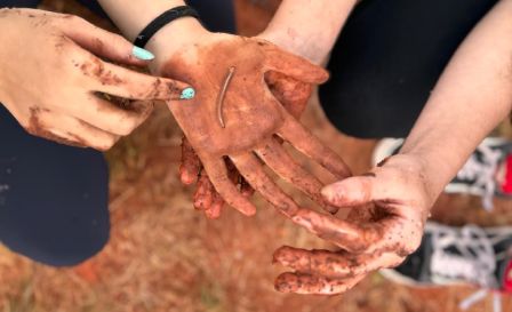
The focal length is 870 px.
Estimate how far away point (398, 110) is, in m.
0.883
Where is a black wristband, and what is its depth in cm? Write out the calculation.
Location: (162, 23)
Edge pixels: (134, 41), (191, 7)
Span in the image = √((191 − 134)² + (41 − 7)²) = 66 px
Actual span ≈ 5.7 cm
Depth = focal length × actual span ÷ span in the image = 870 × 5.7 ÷ 66 = 75.1 cm
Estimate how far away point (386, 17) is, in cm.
86.1
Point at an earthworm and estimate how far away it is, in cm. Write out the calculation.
Location: (223, 95)
Edge pixels: (221, 126), (230, 68)
Span in the image = √((230 − 221)² + (126 − 68)²) = 59 px
Actual span ≈ 4.9 cm
Depth = focal length × actual span ÷ span in the image = 870 × 4.9 ÷ 59 = 72.3 cm
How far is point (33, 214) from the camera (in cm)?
80.7
